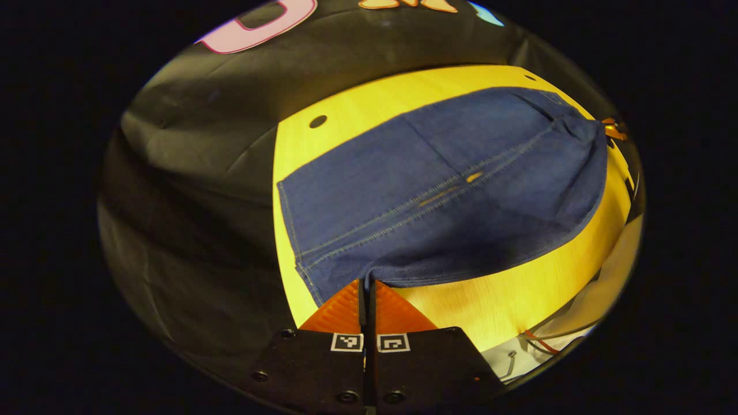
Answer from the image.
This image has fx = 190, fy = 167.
Q: Depth of the spot at pixel 396,217 from the viewer? Use centimetres. Leave out the unit.
A: 24.9
Q: Camera distance of the spot at pixel 335,303? Use centimetres. Leave out the unit.
A: 10.2
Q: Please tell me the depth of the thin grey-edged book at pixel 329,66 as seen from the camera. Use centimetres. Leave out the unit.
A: not visible
